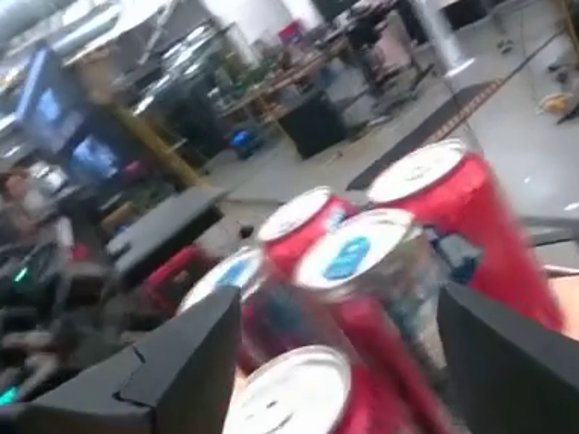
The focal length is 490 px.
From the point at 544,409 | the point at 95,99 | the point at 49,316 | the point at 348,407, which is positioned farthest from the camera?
the point at 95,99

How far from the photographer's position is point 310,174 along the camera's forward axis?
473.5 cm

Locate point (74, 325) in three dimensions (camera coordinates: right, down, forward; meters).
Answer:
(-0.239, 0.122, 0.548)

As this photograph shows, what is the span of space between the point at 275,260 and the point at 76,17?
5.022 meters

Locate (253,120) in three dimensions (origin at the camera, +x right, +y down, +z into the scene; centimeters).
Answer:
(-39.5, -106.0, 539.0)

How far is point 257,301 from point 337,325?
52mm

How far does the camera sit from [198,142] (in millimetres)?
5366

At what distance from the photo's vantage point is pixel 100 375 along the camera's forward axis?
0.215 ft

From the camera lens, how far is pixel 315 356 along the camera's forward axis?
0.573 feet

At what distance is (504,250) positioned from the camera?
247mm

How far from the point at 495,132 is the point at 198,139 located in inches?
126.18

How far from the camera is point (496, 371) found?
8.1 cm

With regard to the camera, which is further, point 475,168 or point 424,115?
point 424,115

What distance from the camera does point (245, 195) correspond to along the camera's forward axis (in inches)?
204.97

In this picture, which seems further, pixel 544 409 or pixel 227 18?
pixel 227 18

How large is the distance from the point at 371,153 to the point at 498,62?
1360 mm

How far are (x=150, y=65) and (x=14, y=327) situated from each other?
15.832 feet

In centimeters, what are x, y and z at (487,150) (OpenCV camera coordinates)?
(123.8, -41.5, 303.1)

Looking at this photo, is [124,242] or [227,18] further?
[227,18]

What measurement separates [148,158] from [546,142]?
2.293 m

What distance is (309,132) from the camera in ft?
16.718

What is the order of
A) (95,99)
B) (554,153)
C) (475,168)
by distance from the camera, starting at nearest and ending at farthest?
(475,168) → (95,99) → (554,153)

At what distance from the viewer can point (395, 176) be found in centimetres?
26.6
